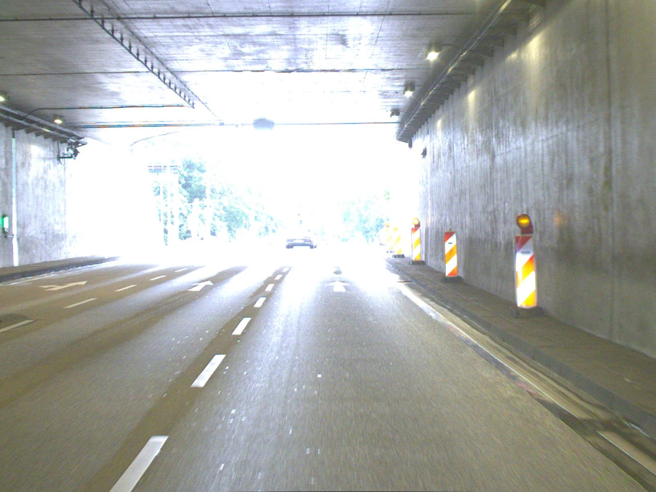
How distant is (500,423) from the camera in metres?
10.3

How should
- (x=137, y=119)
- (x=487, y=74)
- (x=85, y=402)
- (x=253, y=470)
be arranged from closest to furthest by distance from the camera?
(x=253, y=470) → (x=85, y=402) → (x=487, y=74) → (x=137, y=119)

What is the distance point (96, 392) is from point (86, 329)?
6875 millimetres

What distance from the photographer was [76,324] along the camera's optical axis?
1977cm

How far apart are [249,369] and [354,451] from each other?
500 cm

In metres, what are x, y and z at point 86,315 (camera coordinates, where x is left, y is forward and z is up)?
(3.69, 21.51, -1.06)

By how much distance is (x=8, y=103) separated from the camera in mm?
39137

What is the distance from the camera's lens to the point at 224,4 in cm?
2369

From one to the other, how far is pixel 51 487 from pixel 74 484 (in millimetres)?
139

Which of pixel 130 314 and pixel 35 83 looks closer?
pixel 130 314

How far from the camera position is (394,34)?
93.1 feet

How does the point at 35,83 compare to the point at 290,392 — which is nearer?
the point at 290,392

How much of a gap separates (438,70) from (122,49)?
9353 mm

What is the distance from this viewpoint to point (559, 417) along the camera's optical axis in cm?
1040

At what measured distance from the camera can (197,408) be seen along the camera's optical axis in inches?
439

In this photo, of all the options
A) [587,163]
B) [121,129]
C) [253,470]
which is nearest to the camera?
[253,470]

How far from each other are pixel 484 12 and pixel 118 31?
7054mm

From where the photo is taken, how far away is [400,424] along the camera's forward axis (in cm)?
1026

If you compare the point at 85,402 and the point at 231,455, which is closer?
the point at 231,455

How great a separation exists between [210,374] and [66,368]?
163cm

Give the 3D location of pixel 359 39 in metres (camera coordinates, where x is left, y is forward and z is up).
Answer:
(-0.65, 29.05, 4.23)

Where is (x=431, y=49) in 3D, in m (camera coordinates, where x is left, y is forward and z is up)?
(-2.30, 31.29, 4.34)

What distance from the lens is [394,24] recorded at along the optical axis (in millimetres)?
26837
